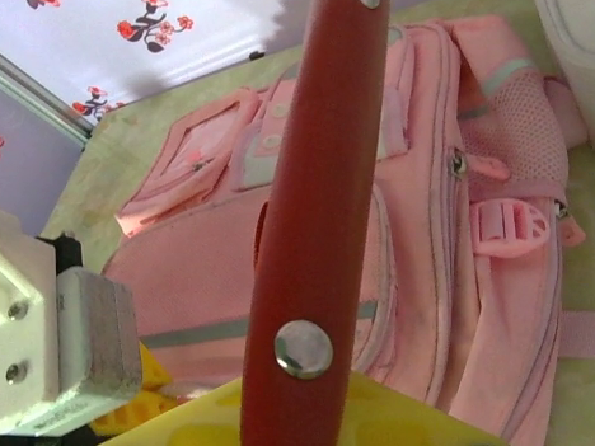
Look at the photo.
Seen from the camera, the point at (14, 281) lies at a depth of 14.8 centimeters.
The distance separating the point at (593, 361) and the point at (14, 281) is roughly 27.5 centimeters.
Measured in 3D, the distance from the point at (460, 311) to the point at (125, 84) is 66.3 centimeters.
